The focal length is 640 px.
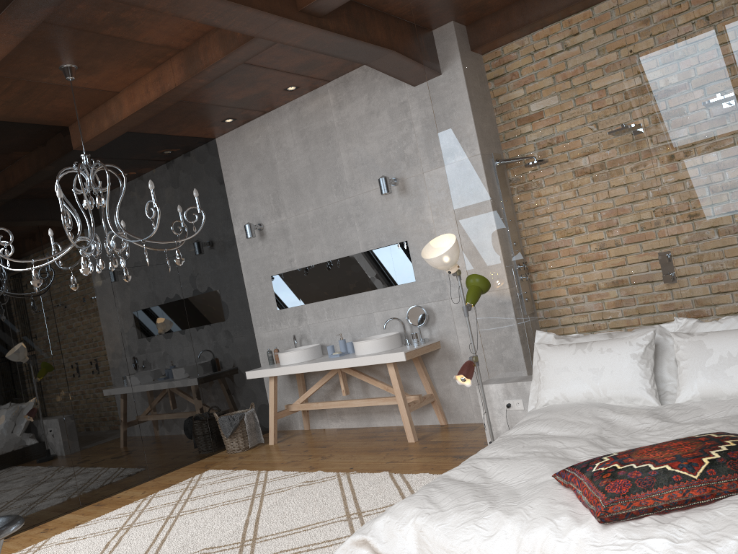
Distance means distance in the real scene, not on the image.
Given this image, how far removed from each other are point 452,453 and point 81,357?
3332mm

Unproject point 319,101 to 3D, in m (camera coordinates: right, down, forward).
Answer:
(-0.48, -1.72, 6.26)

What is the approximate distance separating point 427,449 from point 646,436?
89.6 inches

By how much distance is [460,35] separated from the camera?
4.57 metres

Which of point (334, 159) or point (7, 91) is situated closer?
point (7, 91)

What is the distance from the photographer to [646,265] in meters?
3.97

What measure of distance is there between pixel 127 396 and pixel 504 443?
3.95 metres

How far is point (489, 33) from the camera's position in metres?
4.44

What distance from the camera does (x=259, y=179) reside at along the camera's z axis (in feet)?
22.6

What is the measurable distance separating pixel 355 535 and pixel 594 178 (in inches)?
106

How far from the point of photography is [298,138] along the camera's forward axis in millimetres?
6479

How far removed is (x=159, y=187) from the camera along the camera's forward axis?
21.5ft

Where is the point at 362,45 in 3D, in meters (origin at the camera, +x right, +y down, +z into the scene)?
(-0.05, -1.68, 4.64)

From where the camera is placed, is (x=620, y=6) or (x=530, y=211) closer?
(x=620, y=6)

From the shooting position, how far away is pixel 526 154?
4366 millimetres

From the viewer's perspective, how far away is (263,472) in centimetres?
531

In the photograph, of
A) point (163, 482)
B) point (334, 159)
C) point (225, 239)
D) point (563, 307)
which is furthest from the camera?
point (225, 239)

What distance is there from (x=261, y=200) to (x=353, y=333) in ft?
5.93

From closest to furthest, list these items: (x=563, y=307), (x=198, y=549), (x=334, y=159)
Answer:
(x=198, y=549) < (x=563, y=307) < (x=334, y=159)

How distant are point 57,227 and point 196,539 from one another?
316 centimetres

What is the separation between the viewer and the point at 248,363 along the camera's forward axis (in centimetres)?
706

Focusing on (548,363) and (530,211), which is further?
(530,211)

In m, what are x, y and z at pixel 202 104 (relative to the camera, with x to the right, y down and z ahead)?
(-1.57, -1.64, 6.06)
